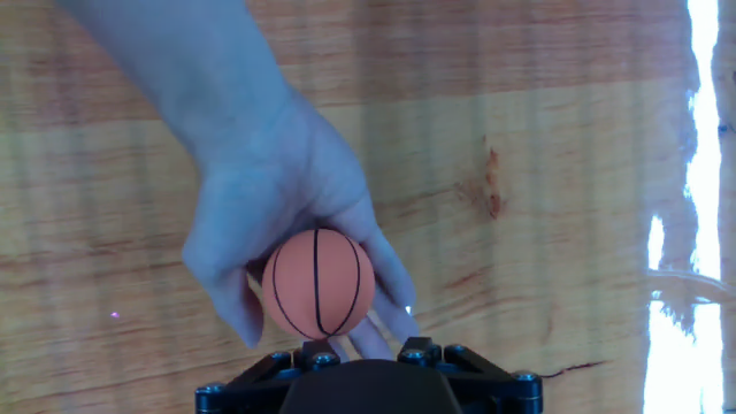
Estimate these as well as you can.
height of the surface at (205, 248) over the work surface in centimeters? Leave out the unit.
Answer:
15.3
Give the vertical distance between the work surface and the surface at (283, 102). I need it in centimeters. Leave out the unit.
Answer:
15.4
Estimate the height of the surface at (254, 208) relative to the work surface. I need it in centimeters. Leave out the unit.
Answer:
15.6
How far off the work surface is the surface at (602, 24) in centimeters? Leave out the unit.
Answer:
0.0
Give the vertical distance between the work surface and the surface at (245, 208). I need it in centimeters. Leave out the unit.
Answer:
15.7
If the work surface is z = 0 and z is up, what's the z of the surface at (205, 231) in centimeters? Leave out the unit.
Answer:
15.4
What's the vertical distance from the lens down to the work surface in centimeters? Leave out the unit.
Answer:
38.0
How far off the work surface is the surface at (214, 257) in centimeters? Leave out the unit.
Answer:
15.3
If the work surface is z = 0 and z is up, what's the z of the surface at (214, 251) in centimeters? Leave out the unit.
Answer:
15.4
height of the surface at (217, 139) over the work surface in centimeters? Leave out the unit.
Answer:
16.0
